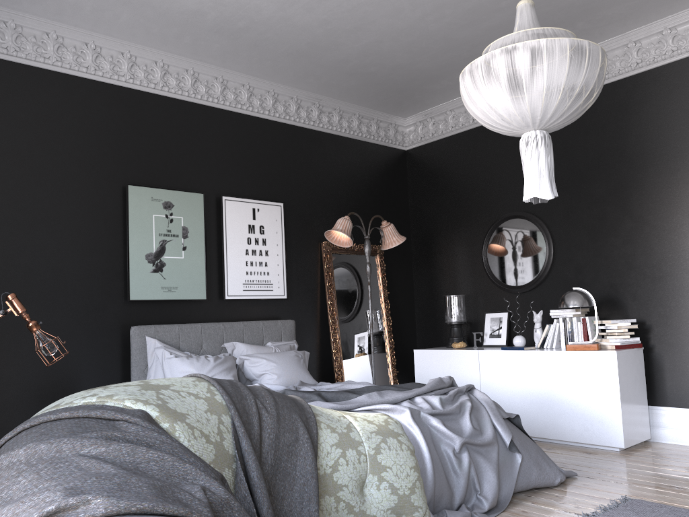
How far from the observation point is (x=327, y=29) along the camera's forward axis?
543cm

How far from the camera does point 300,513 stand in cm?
137

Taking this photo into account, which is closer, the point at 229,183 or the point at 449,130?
the point at 229,183

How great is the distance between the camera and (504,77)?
303 centimetres

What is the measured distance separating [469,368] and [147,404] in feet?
18.4

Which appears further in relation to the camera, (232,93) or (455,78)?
(455,78)

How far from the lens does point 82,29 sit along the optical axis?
17.2 ft

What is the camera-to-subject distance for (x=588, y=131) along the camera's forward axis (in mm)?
6168

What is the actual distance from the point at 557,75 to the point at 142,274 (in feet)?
13.0

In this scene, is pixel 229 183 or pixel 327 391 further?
pixel 229 183

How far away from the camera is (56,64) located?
515 cm

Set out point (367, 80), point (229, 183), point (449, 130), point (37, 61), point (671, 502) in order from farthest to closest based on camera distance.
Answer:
point (449, 130)
point (367, 80)
point (229, 183)
point (37, 61)
point (671, 502)

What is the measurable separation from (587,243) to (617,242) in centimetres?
31

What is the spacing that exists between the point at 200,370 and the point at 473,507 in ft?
8.17

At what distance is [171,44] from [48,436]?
5354 millimetres

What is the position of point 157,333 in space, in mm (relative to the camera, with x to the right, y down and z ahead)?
(-1683, 569, 5378)

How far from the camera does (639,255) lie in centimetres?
576

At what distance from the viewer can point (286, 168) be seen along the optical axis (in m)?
6.73

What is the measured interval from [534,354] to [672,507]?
2234 mm

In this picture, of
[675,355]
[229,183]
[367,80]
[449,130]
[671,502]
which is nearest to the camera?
[671,502]

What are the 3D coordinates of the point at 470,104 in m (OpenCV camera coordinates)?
(0.70, -0.92, 3.30)

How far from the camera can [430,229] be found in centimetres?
774

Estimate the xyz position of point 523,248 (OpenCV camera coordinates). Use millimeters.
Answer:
(1999, -243, 6676)
